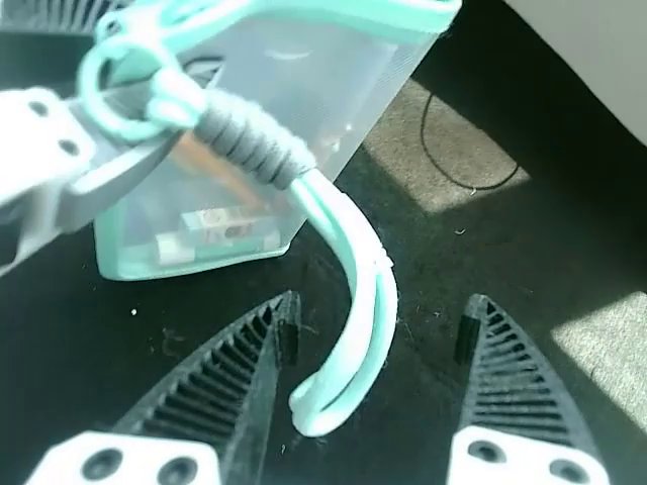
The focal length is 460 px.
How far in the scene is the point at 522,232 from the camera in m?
0.403

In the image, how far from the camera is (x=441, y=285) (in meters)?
0.377

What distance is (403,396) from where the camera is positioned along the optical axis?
0.353 meters

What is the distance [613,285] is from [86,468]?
0.450 m

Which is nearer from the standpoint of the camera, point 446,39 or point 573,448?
point 573,448

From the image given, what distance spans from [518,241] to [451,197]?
0.230 ft

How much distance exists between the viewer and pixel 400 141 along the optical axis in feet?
1.316

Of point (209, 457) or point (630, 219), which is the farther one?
point (630, 219)

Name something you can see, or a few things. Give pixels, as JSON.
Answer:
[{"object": "thin black cable", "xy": [472, 187]}]

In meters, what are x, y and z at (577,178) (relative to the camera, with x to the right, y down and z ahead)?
(0.241, -0.053, 0.429)

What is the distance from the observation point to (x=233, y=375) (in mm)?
100

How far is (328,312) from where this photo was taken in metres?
0.356

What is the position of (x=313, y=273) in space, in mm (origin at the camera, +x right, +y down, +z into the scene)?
(-3, 30, 360)

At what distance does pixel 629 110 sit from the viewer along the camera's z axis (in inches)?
15.92

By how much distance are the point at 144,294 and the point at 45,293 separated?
0.063m

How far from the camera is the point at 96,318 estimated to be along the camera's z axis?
318mm

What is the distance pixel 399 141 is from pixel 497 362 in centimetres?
32.0

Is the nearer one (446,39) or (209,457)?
(209,457)
